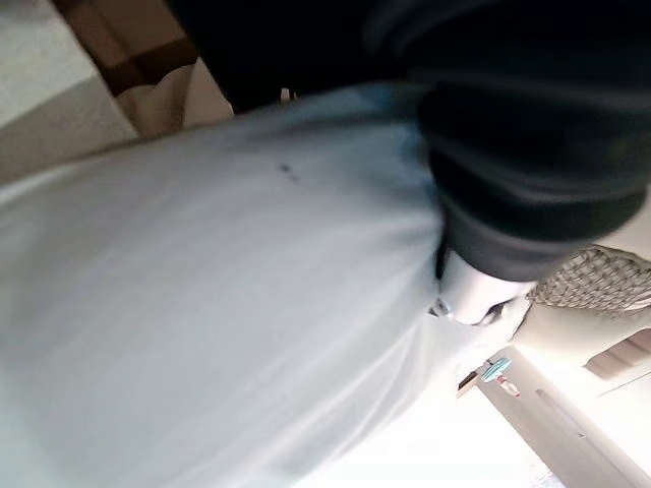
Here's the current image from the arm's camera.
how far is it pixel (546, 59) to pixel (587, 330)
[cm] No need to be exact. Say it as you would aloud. One hundred thirty centimetres.
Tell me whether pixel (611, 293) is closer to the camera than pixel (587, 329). Yes.
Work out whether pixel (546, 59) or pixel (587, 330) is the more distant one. Pixel (587, 330).
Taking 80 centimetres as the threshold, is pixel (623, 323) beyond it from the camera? Yes.
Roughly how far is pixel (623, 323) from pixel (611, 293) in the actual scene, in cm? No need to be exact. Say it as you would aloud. Twenty-four centimetres.
